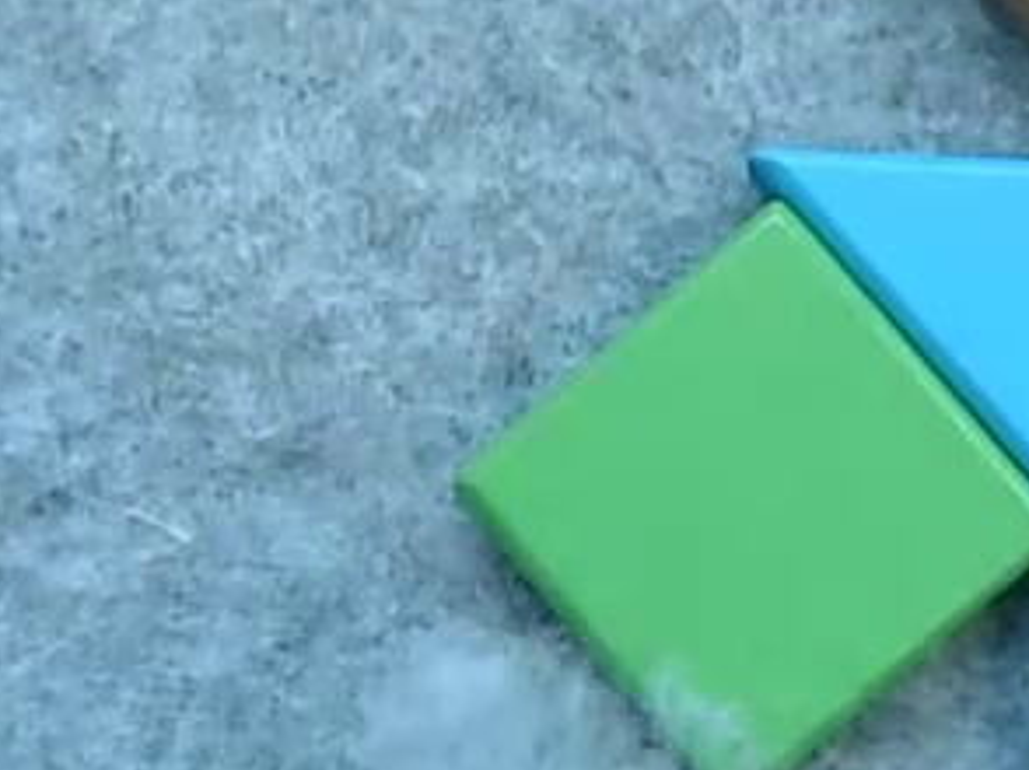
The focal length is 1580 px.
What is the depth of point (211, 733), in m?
0.133
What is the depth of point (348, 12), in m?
0.136
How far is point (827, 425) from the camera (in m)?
0.121
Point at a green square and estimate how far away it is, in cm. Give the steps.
Position in the image: (757, 502)
Edges: (616, 341), (899, 670)
Size in the image = sqrt((899 - 616)^2 + (670 - 341)^2) = 434 px
Actual size: about 3.3 cm
Distance from the camera = focal length * actual size / size in the image = 1580 * 3.3 / 434 = 12.0 cm
